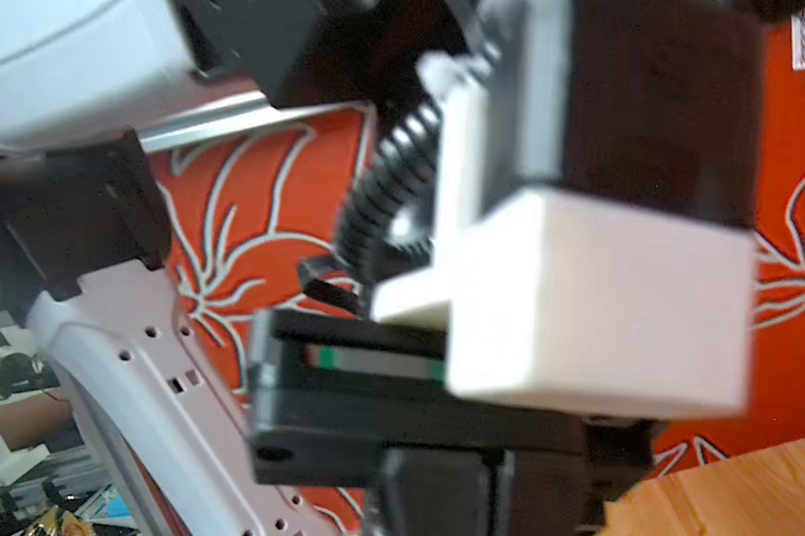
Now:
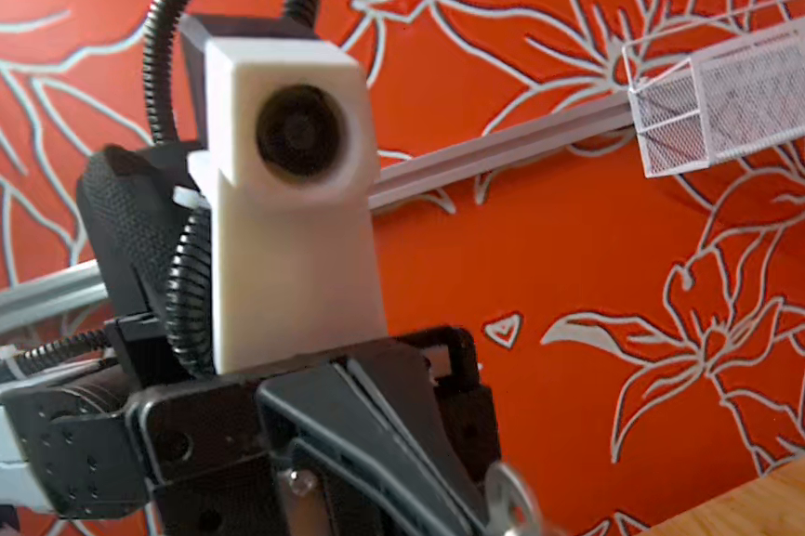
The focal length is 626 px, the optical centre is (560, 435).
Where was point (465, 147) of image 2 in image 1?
hidden
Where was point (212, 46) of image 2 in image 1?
moved
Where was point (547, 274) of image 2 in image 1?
hidden
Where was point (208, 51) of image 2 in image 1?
moved
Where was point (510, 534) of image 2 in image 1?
moved
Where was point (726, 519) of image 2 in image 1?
out of view
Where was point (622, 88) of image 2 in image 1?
out of view
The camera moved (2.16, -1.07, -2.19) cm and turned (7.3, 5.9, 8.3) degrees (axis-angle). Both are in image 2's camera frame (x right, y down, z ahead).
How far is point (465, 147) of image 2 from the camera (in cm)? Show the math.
Same point in image 1: hidden, so can't triangulate
Estimated depth ≈ 62.0 cm
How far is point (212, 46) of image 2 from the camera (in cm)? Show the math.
Same point in image 1: it moved, so can't triangulate
Estimated depth ≈ 13.5 cm
